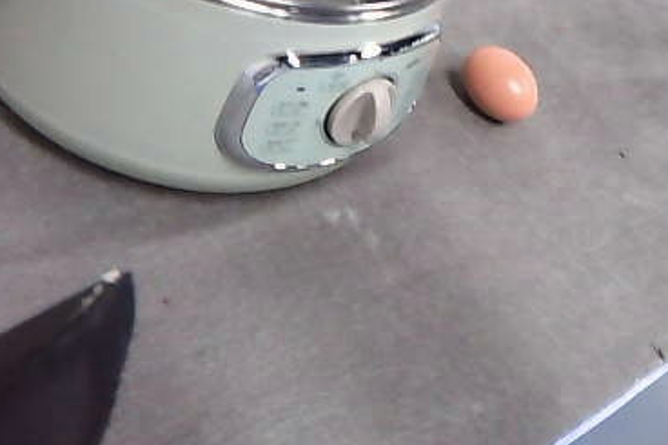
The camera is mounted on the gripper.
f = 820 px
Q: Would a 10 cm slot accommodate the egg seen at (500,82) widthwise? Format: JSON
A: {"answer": true}
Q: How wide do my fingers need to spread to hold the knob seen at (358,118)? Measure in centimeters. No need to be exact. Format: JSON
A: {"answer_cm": 4}
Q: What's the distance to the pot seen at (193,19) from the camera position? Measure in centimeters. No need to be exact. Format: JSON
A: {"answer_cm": 33}
